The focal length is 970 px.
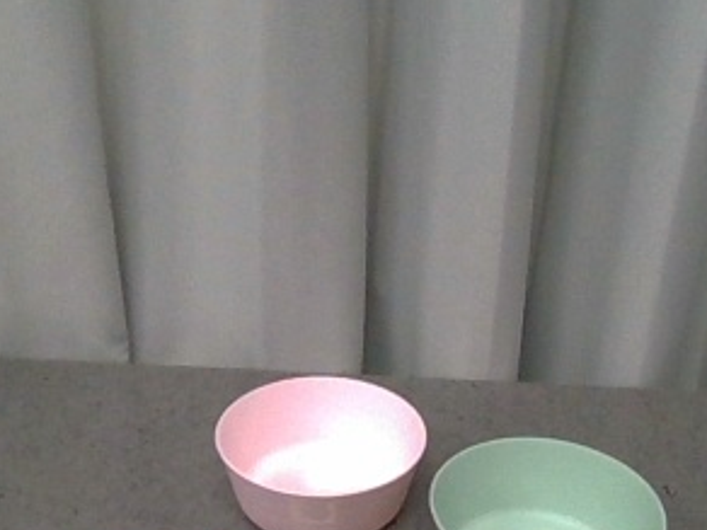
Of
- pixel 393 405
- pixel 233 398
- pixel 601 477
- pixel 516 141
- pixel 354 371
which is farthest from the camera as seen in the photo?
pixel 354 371

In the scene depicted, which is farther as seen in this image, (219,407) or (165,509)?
(219,407)

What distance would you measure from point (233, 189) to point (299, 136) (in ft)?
0.195

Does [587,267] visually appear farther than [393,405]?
Yes

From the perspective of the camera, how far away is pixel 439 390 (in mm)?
683

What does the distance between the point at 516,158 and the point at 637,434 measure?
0.198 m

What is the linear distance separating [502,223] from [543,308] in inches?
3.71

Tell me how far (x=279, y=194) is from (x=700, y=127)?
0.882ft

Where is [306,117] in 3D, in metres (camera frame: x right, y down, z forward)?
(-0.030, -0.090, 0.613)

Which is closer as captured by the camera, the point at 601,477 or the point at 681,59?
the point at 601,477

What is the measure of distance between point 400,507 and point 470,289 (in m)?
0.180

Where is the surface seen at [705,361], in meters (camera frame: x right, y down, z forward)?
(0.266, 0.074, 0.732)

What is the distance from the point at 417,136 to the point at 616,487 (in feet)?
0.855

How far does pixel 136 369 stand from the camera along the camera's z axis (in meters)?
0.693

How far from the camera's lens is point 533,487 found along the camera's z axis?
537mm

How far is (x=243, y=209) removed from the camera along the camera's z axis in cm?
64.7

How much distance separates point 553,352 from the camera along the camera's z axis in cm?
71.9

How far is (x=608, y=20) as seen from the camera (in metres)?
0.625

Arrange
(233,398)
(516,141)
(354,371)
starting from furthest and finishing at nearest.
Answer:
(354,371), (233,398), (516,141)

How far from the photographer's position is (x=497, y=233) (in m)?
0.648

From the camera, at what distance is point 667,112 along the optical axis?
627 mm

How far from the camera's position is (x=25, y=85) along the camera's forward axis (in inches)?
23.64

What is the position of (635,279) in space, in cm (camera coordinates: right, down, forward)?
(19.5, 1.1, 67.7)
